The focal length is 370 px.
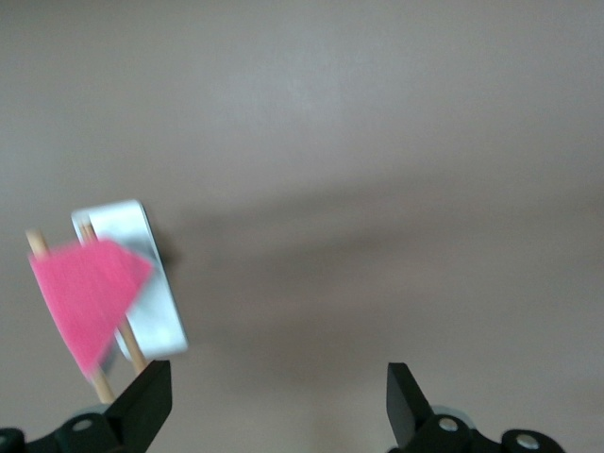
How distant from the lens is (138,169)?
1.686 feet

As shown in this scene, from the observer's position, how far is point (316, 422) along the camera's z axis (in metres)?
0.620

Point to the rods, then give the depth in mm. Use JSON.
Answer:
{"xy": [133, 345], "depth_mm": 479}

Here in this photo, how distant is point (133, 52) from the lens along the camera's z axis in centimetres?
47.4

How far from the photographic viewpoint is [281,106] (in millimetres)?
488

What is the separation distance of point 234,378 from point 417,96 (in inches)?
20.16

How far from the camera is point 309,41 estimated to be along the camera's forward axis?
1.534ft

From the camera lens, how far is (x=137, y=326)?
57.7 cm

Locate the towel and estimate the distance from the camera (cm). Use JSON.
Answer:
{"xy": [88, 293], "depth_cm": 42.8}

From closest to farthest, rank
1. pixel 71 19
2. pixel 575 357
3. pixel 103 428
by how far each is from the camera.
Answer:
1. pixel 103 428
2. pixel 71 19
3. pixel 575 357

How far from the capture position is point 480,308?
0.560 metres

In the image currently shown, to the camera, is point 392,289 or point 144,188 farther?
point 392,289

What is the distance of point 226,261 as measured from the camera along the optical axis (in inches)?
21.56

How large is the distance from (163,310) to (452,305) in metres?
0.447

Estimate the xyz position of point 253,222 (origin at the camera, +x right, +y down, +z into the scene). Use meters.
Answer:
(-0.075, -0.012, 0.531)

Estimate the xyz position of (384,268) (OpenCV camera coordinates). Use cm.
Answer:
(11.9, 5.6, 54.6)

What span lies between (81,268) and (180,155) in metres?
0.193

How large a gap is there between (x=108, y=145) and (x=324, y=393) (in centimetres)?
50.4

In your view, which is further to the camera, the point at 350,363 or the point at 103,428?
the point at 350,363
